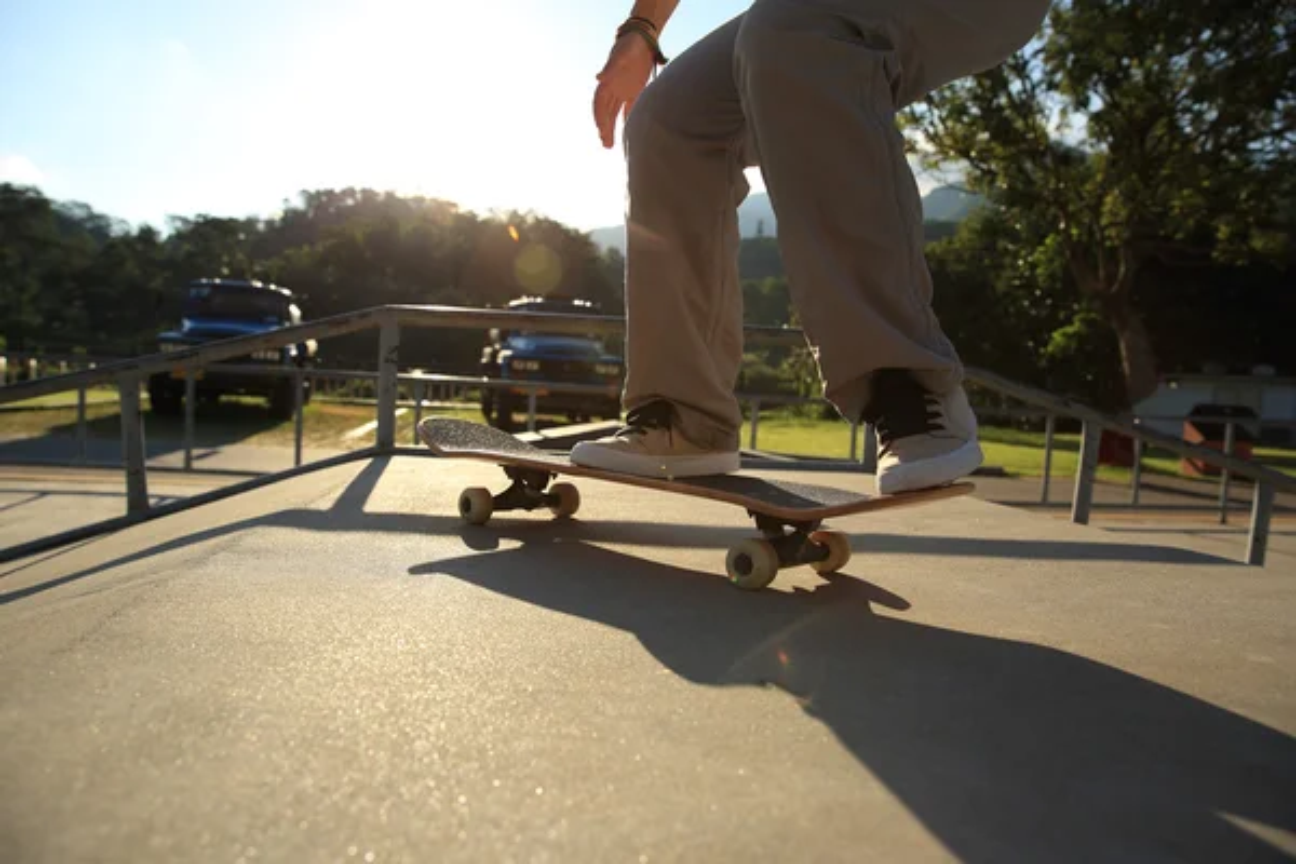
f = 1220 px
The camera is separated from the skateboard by 1.6 meters.
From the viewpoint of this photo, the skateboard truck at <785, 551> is 1.5 meters away.
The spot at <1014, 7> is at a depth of 1.5 meters.
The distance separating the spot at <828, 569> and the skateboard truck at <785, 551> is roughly 0.1 meters.
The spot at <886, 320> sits 1.5 meters from the camera.
